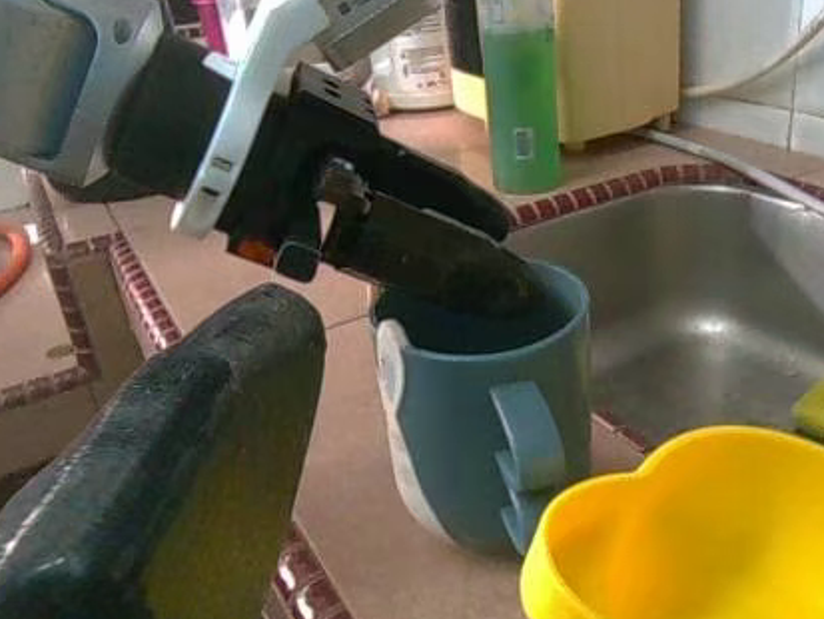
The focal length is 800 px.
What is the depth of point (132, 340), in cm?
69.4
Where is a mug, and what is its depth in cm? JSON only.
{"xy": [487, 412], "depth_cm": 25.6}
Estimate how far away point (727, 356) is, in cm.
71.7
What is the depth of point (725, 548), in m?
0.236
